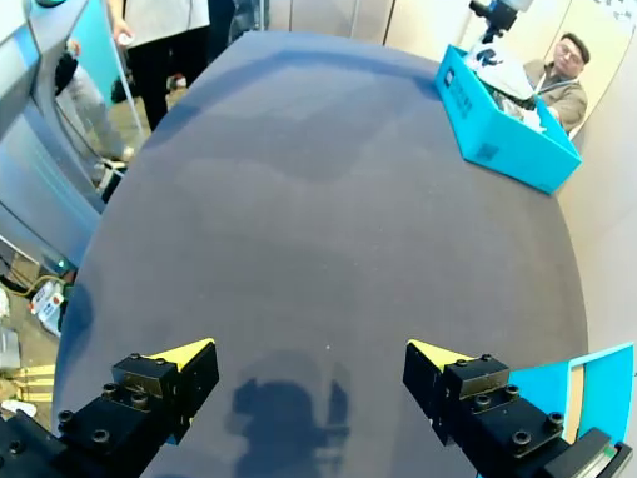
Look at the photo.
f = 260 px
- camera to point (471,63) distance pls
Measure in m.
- Roughly 0.451m from the viewpoint.
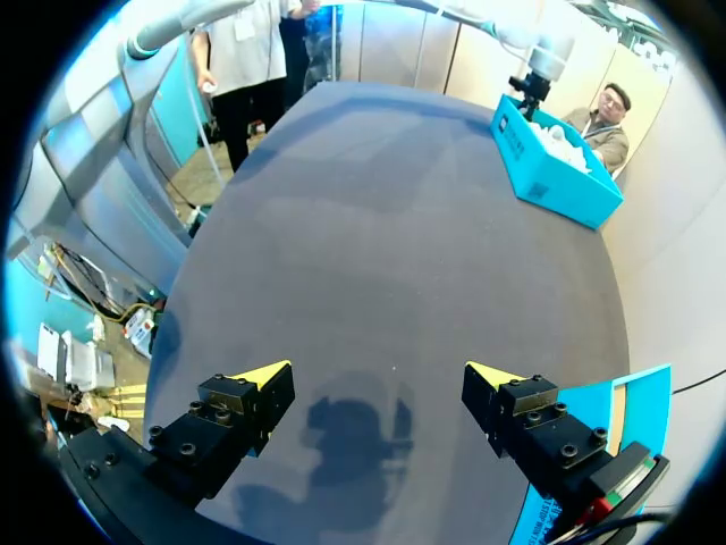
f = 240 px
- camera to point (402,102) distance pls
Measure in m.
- Roughly 0.631m from the viewpoint.
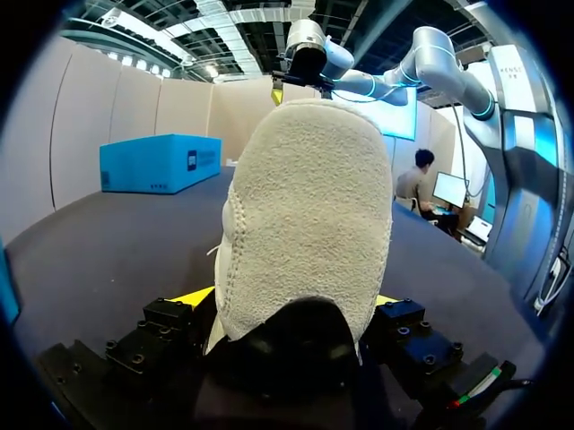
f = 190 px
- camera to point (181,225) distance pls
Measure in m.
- Roughly 0.243m from the viewpoint.
